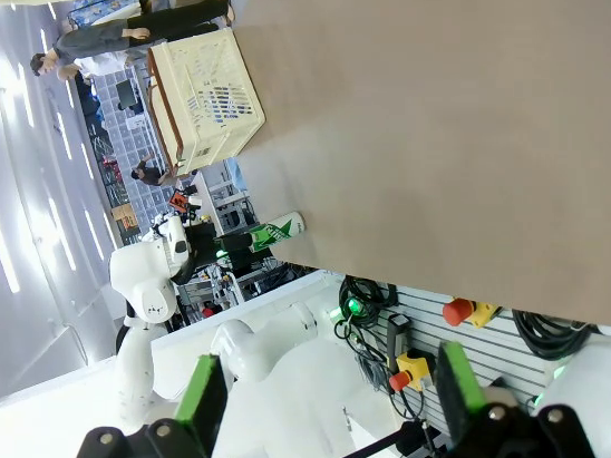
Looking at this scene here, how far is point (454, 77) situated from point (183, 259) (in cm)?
60.9

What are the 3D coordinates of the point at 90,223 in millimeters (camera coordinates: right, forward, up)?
(-2468, 4211, 66)

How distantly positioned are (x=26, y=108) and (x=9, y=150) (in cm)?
76.4

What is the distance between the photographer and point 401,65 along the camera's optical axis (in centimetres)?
41.3

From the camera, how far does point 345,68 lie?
513mm

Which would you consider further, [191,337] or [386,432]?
[191,337]

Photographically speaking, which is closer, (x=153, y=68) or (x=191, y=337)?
(x=153, y=68)

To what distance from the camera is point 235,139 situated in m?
0.92

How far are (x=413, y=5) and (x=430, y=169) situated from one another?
0.18m

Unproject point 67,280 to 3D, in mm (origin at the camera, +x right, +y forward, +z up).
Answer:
(-2108, 3141, -452)

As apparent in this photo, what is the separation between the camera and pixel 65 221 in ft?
11.47

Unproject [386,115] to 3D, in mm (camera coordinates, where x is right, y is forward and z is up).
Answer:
(99, 477, 140)

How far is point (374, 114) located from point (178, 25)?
94.94 inches

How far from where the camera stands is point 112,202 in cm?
449.5

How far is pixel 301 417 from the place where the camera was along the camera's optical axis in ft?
5.96

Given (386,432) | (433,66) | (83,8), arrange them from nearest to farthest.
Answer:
(433,66) < (386,432) < (83,8)

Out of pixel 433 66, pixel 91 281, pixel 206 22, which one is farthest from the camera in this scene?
pixel 91 281

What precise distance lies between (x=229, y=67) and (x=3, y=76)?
3360 millimetres

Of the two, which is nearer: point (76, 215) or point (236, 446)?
point (236, 446)

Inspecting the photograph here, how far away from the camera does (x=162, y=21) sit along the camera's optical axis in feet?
7.50

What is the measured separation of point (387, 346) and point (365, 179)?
0.47m

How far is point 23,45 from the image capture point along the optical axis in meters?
3.30

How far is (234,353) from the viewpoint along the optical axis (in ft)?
3.18
